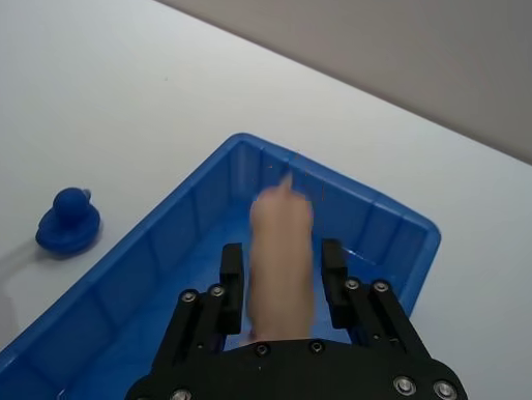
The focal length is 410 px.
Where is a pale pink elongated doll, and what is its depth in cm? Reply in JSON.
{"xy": [281, 219], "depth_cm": 17.2}
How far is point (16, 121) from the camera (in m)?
0.443
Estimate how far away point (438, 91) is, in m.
0.460
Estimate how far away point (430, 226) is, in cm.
28.5
